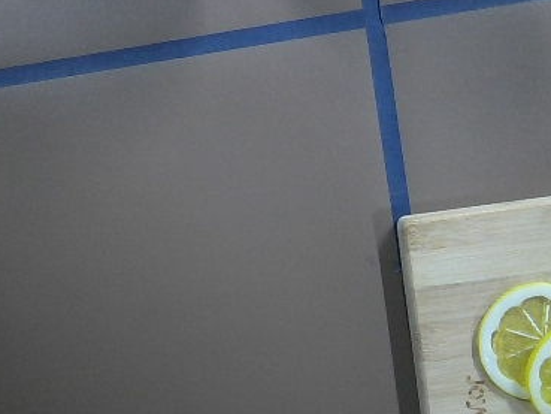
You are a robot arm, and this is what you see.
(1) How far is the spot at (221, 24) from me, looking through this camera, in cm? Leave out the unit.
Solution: 37.6
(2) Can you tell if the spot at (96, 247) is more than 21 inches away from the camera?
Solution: no
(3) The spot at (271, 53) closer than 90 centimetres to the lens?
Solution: yes
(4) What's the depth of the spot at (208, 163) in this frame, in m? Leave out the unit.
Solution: 0.379
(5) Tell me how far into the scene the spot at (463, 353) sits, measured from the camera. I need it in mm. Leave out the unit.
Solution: 365
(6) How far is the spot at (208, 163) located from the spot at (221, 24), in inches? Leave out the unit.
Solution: 3.0
